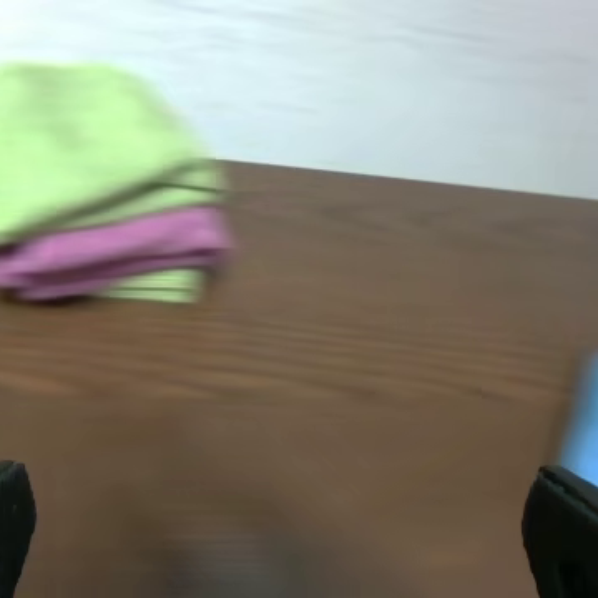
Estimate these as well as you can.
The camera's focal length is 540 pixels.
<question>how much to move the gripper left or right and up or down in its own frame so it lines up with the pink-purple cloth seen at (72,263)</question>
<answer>117 mm to the left; 47 mm down</answer>
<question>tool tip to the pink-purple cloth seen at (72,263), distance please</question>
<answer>254 mm</answer>
